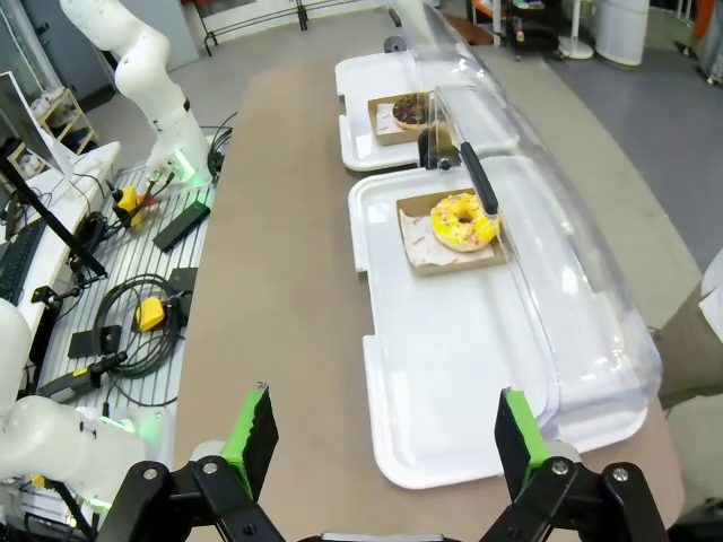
Between pixel (349, 70) and pixel (645, 204), how much farther out is the latter?
(A) 17.1 centimeters
(B) 36.1 centimeters
(C) 76.2 centimeters
Answer: (C)
whats closer to the camera pixel (200, 396) or pixel (146, 302)
(A) pixel (146, 302)
(B) pixel (200, 396)
Answer: (B)
depth from camera for pixel (384, 241)
(A) 19.5 centimeters
(B) 33.6 centimeters
(C) 57.9 centimeters
Answer: (C)
